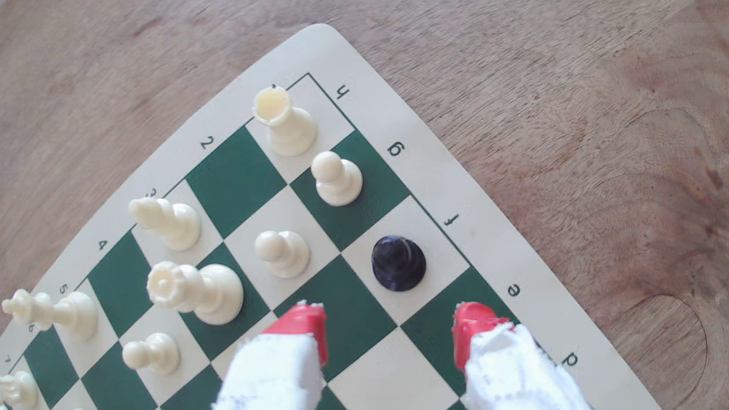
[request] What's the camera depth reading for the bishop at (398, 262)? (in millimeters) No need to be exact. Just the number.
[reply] 206
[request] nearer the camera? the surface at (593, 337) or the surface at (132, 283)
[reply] surface at (593, 337)
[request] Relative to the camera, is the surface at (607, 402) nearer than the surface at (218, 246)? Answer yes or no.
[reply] Yes
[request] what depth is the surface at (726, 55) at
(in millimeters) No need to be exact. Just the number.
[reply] 219
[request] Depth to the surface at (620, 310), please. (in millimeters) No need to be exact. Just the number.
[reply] 201
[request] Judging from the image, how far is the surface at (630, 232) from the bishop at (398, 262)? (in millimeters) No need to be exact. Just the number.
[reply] 98
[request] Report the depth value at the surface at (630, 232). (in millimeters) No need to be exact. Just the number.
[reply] 208
